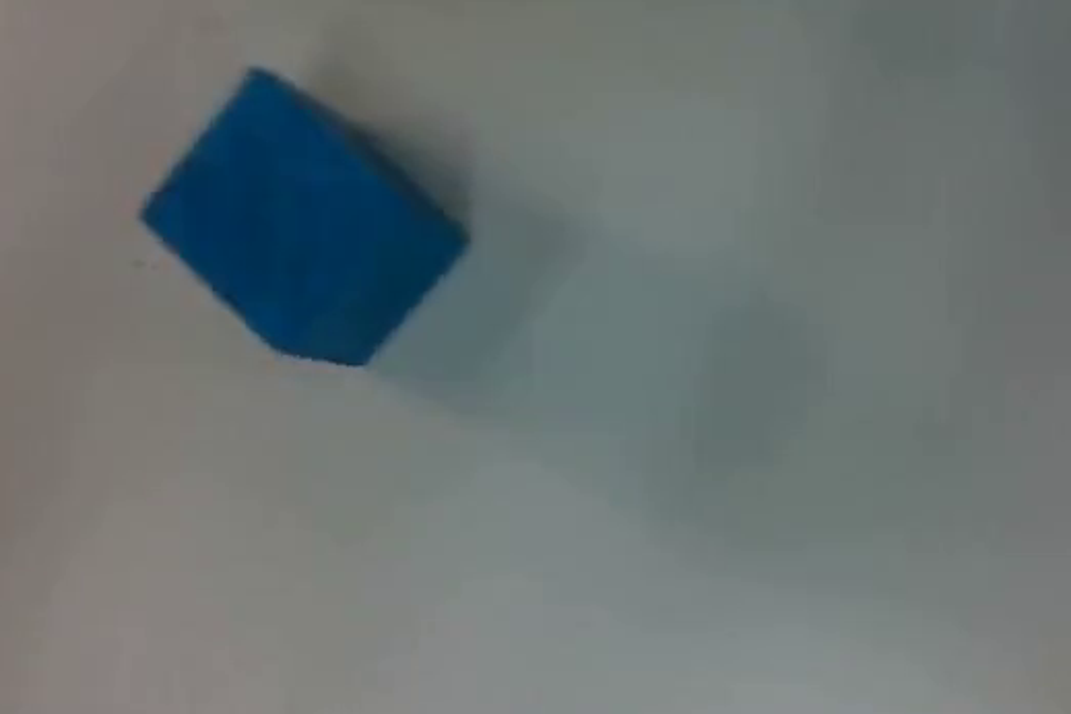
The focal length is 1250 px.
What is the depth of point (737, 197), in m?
0.329
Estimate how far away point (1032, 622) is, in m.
0.315
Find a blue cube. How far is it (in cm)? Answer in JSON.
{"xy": [302, 219], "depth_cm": 29.8}
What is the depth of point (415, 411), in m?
0.346
